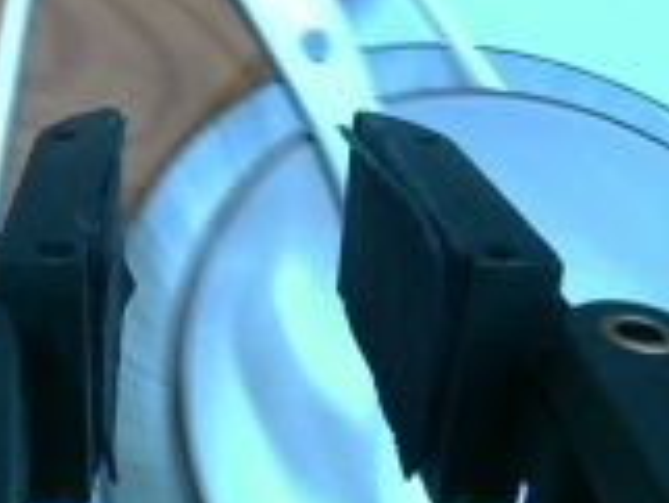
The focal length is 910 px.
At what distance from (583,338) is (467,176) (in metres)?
0.023

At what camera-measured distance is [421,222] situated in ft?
0.281

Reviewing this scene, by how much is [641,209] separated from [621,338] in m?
0.109

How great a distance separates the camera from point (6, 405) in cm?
6.1

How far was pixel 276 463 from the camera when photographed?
5.44 inches

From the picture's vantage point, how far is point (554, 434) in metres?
0.078

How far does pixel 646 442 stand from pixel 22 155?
183 mm

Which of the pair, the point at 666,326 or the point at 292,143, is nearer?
the point at 666,326

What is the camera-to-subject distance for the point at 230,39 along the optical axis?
9.86 inches

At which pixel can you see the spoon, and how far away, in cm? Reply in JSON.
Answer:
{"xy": [305, 39], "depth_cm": 14.9}

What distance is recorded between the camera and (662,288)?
0.600ft

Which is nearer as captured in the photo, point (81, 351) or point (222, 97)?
point (81, 351)

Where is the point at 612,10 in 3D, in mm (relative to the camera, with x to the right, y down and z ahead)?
(87, -78, 303)

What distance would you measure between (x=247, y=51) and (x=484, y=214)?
0.177 m

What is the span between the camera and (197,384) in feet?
0.427

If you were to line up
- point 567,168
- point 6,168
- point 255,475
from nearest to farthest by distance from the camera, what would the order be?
1. point 255,475
2. point 567,168
3. point 6,168

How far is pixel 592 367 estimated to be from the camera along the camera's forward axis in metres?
0.072

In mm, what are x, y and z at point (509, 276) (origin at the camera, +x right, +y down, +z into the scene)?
(14, 2, 78)
